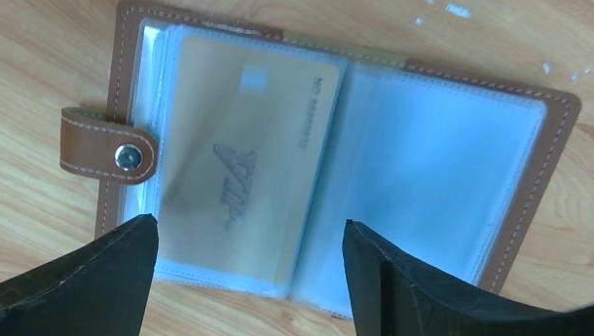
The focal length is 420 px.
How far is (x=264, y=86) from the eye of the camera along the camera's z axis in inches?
5.58

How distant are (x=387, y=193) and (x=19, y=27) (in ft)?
0.473

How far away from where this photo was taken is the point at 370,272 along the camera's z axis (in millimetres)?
111

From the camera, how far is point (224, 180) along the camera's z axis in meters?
0.151

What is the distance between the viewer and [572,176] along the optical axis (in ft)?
0.547

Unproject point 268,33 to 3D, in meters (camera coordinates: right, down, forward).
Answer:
(-0.010, -0.046, 0.145)

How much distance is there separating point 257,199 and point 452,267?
72 mm

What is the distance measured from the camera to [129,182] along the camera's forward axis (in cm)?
14.8

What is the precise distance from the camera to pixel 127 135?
14.3 centimetres

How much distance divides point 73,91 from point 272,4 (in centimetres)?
8.0

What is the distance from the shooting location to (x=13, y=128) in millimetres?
154

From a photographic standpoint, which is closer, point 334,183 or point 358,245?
point 358,245

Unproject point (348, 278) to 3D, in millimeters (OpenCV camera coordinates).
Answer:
(17, 37, 143)

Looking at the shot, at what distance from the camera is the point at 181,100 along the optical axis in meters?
0.143

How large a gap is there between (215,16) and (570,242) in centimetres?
16.3

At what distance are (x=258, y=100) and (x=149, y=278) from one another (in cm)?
7.1

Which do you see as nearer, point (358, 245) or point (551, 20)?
point (358, 245)

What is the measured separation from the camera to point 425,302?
0.249 ft

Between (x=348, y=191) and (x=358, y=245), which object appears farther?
(x=348, y=191)

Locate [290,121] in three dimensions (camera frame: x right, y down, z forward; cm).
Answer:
(-0.2, -1.6, 14.5)

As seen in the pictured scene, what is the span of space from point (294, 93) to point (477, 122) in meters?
0.059
